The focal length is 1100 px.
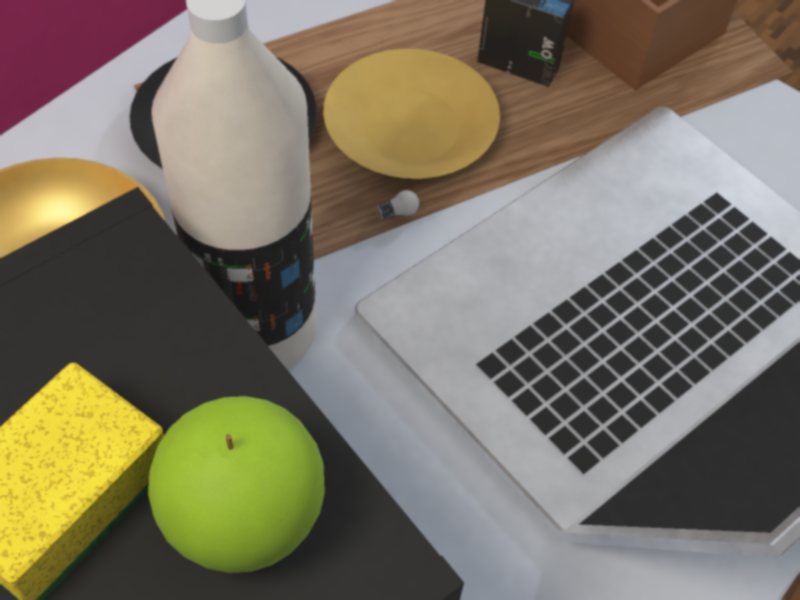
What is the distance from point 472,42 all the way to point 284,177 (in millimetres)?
423

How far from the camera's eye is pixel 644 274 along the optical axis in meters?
0.848

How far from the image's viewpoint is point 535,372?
0.795 metres

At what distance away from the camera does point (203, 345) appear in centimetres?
58.0

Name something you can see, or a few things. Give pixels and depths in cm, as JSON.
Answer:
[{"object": "bulb", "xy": [399, 205], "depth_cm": 87.3}]

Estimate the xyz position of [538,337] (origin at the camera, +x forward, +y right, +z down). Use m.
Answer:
(0.812, 0.102, 0.028)

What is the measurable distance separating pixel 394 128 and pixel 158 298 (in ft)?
1.279

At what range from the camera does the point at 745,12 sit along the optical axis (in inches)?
91.63

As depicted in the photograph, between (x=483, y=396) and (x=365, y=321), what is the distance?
4.14 inches

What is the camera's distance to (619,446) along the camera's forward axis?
0.766 m

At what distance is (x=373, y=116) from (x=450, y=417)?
0.295m

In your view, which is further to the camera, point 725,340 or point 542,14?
point 542,14

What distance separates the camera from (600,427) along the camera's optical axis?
0.773m

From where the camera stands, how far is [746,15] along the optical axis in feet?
7.619

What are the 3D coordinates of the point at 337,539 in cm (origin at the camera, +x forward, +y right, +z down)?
(52.3, -3.0, 11.4)

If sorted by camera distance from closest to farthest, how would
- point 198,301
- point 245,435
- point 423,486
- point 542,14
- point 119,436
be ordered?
point 245,435
point 119,436
point 198,301
point 423,486
point 542,14

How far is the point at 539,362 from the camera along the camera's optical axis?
80.1 cm

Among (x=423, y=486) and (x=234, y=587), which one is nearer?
(x=234, y=587)
